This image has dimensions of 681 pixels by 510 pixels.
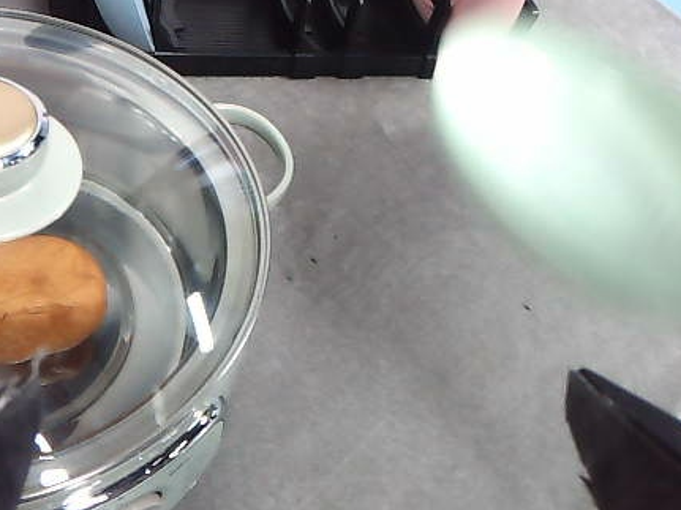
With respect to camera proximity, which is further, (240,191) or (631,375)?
(631,375)

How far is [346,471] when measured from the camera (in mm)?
435

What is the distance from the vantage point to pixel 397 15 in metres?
0.686

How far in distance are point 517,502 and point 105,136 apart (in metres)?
0.333

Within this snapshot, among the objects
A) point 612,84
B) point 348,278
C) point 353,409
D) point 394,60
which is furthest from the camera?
point 394,60

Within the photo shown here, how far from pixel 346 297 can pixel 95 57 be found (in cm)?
23.2

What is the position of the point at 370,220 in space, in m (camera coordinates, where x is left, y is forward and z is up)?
(-0.023, 0.550, 0.027)

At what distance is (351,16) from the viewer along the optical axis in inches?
23.73

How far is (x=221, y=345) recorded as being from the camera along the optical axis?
30.1 cm

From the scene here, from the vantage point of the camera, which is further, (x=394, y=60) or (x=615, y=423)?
(x=394, y=60)

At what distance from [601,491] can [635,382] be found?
18.55 inches

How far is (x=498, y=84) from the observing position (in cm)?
41.9

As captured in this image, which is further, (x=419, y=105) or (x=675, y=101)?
(x=419, y=105)

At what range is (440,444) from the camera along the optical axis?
46.4 cm

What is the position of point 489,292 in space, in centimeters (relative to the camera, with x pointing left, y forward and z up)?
(-11.1, 54.6, -2.8)

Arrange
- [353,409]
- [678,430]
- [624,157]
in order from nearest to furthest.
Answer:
[678,430], [624,157], [353,409]

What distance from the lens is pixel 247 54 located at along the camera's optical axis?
1.907 ft

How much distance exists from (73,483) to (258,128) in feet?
0.717

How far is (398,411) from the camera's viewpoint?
18.41 inches

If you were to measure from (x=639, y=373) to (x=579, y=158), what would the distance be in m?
0.228

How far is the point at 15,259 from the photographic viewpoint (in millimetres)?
329

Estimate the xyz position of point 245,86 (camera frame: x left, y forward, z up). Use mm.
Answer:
(79, 590, 141)

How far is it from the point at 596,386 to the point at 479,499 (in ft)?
1.173
